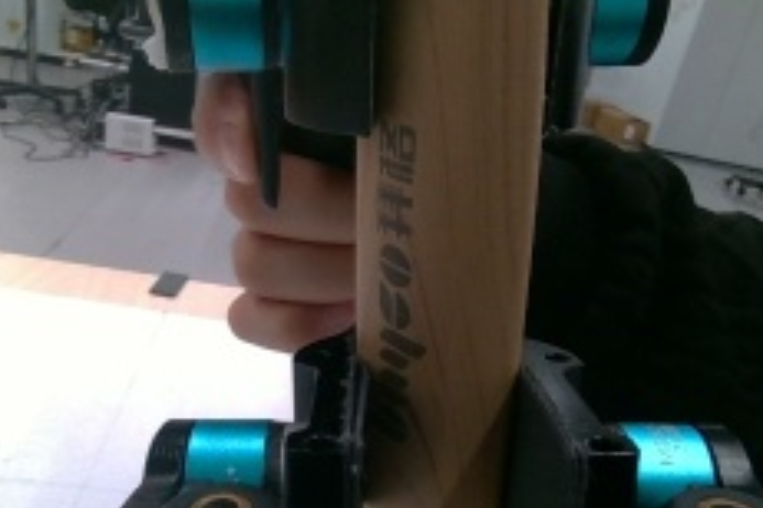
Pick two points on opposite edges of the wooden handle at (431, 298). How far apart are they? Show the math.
Physical span ≈ 2.0 cm
Edge pixels: (359, 294), (524, 304)
Span in the image = √((524 - 359)² + (304 - 294)²) = 165 px
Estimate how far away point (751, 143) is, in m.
4.08
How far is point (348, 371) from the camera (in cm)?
8.9
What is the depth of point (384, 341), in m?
0.09
